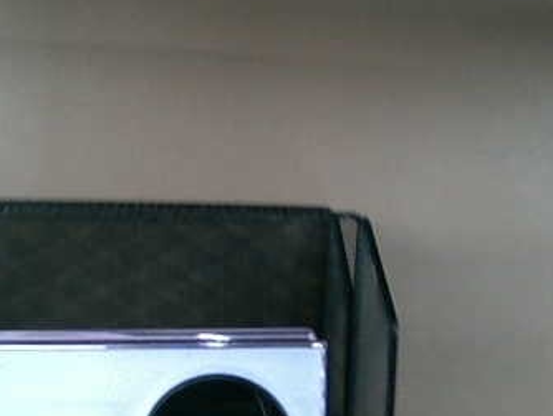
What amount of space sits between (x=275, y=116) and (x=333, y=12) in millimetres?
73

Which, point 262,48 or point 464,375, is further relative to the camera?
point 464,375

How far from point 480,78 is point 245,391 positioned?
0.35 meters

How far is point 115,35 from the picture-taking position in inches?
15.21

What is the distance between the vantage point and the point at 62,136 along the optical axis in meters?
0.38

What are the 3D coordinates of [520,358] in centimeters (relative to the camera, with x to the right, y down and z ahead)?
(16.6, 10.4, 45.1)

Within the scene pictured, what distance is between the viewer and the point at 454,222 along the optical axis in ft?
1.43

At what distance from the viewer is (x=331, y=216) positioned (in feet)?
1.37

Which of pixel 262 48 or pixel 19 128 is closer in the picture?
pixel 19 128

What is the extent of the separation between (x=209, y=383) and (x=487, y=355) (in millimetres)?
358

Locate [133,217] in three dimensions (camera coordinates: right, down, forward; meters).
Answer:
(-0.089, 0.006, 0.391)

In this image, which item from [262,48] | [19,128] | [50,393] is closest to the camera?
[50,393]

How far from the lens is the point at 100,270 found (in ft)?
1.27

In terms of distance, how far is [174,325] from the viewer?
15.71 inches

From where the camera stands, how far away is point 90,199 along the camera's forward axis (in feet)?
1.27

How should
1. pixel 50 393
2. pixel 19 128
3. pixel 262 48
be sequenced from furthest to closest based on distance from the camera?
pixel 262 48 > pixel 19 128 > pixel 50 393

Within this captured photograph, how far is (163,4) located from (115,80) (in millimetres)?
54

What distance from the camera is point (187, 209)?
397 mm

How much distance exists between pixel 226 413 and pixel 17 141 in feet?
0.98

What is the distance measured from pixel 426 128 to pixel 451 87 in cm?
3.0

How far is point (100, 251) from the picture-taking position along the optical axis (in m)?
0.39

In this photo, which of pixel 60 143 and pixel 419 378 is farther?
pixel 419 378

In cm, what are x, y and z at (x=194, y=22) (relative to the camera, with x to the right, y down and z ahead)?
(-5.0, -11.2, 39.6)
